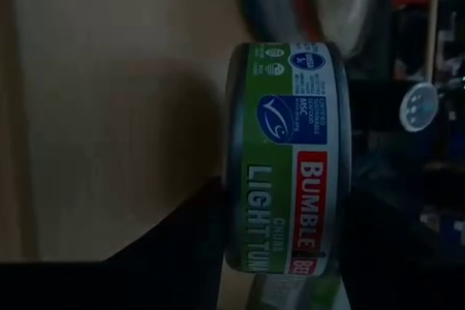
Physically, the green-labelled tin @ (287, 158) is about 7 centimeters in length.
A grasp on the green-labelled tin @ (287, 158) requires a jaw opening of about 3 centimeters.
